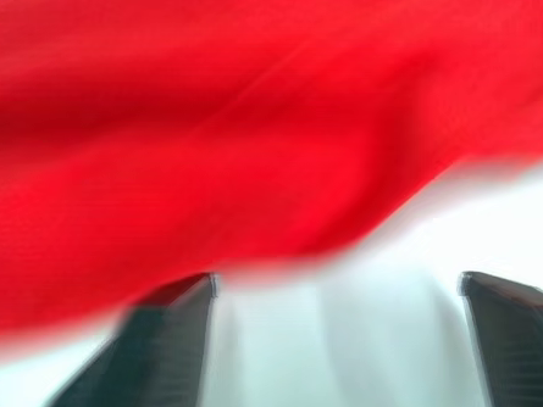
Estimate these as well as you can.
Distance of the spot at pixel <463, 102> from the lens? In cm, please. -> about 12.4 cm
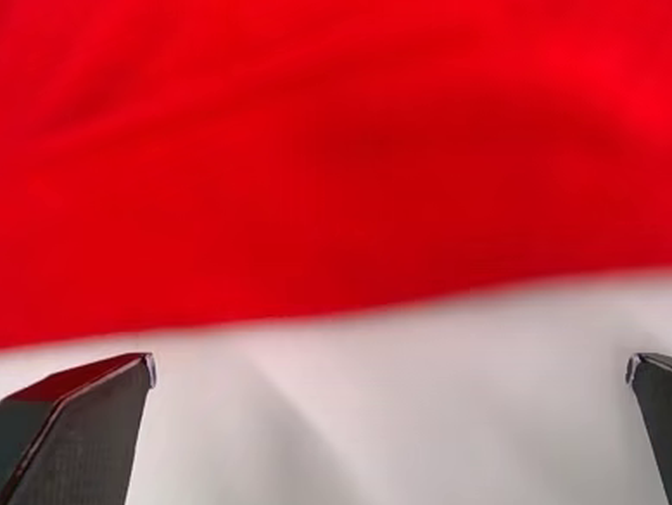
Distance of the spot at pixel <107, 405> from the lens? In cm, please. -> about 8.5 cm
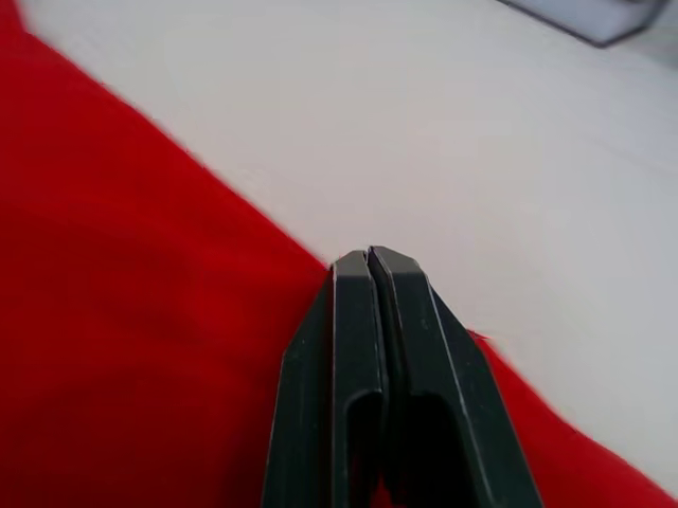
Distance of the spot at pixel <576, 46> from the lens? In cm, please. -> about 35.0 cm
